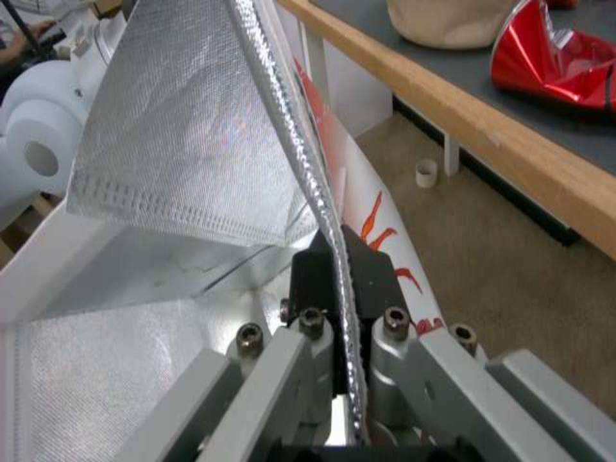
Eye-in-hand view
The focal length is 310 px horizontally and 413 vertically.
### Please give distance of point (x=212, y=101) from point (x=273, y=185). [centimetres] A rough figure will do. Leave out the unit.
5

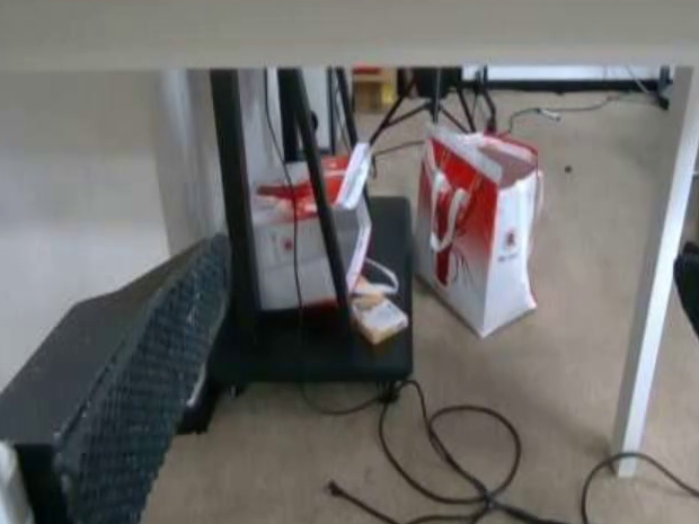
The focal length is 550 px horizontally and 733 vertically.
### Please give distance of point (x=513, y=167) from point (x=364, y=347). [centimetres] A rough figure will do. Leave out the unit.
45

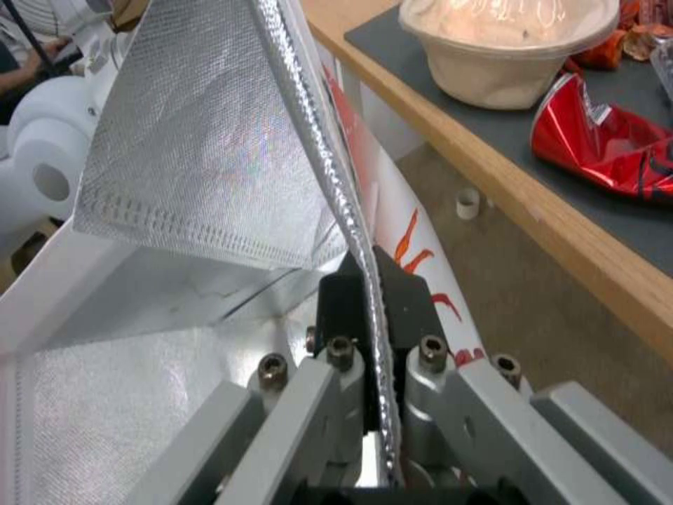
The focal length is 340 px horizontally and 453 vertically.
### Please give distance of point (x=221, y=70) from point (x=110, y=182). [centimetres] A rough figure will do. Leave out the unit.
5

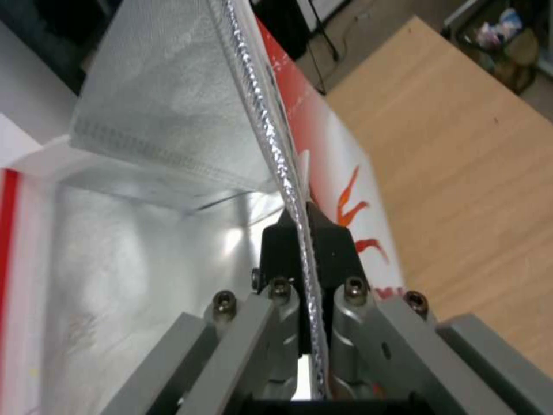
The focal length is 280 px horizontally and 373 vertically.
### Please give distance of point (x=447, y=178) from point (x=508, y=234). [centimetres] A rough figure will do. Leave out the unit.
10

